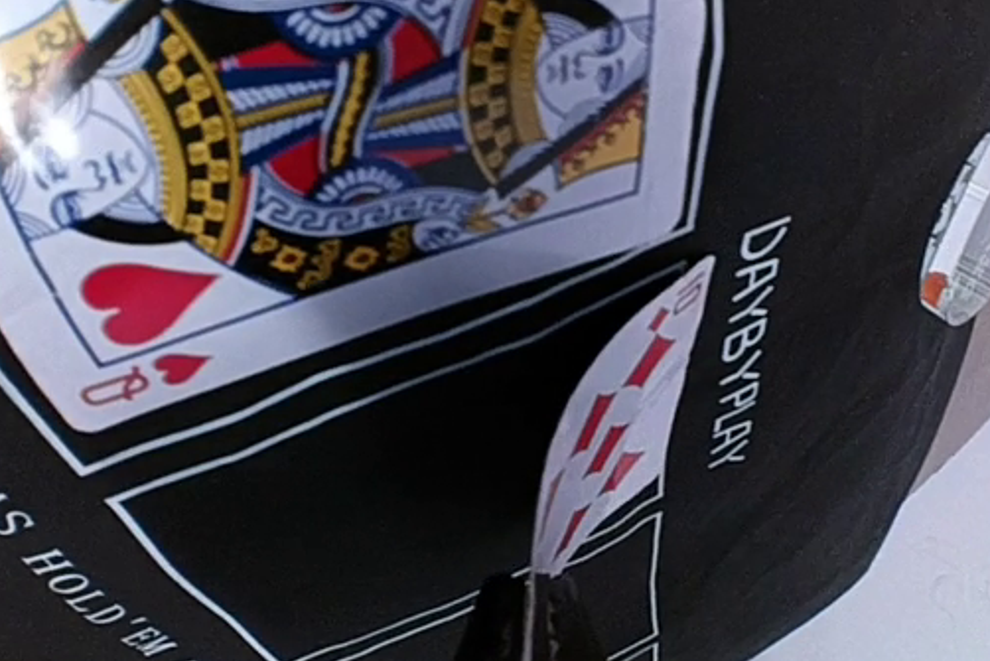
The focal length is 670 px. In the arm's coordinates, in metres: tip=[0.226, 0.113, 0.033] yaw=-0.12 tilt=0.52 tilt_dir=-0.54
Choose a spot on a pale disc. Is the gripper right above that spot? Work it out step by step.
Pale disc: pixel (985, 220)
Where the gripper would land: (466, 497)
Gap right in the picture ≈ 0.139 m
Gap up in the picture ≈ 0.019 m
Picture right, in the arm's axes = (cos(yaw), sin(yaw)) = (cos(-0.12), sin(-0.12)) = (0.993, -0.120)
Picture up, in the arm's axes = (-sin(yaw), cos(yaw)) = (0.120, 0.993)
Move = gap right × picture right + gap up × picture up = 0.139 × (0.993, -0.120) + 0.019 × (0.120, 0.993) = (0.140, 0.002) m
New position = tip + move = (0.226, 0.113) + (0.140, 0.002) = (0.366, 0.115) m
Distance to move = √(0.140² + 0.002²) = 0.140 m
Lined up (within 0.02 m)? 0.140 ≥ 0.02, so no
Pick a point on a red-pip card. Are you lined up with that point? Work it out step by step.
Red-pip card: pixel (630, 415)
Where the gripper would land: (466, 497)
Gap right in the picture ≈ 0.033 m
Gap up in the picture ≈ 0.005 m
Picture right, in the arm's axes = (cos(yaw), sin(yaw)) = (cos(-0.12), sin(-0.12)) = (0.993, -0.120)
Picture up, in the arm's axes = (-sin(yaw), cos(yaw)) = (0.120, 0.993)
Move = gap right × picture right + gap up × picture up = 0.033 × (0.993, -0.120) + 0.005 × (0.120, 0.993) = (0.033, 0.001) m
New position = tip + move = (0.226, 0.113) + (0.033, 0.001) = (0.259, 0.114) m
Distance to move = √(0.033² + 0.001²) = 0.033 m
Lined up (within 0.02 m)? 0.033 ≥ 0.02, so no
